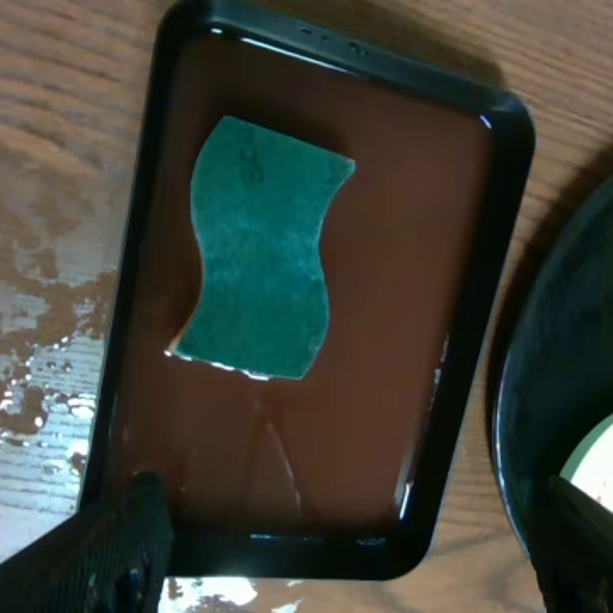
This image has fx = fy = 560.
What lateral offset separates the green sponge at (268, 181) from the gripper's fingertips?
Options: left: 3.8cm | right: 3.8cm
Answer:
left: 3.8cm
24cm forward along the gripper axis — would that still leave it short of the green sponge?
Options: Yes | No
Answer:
No
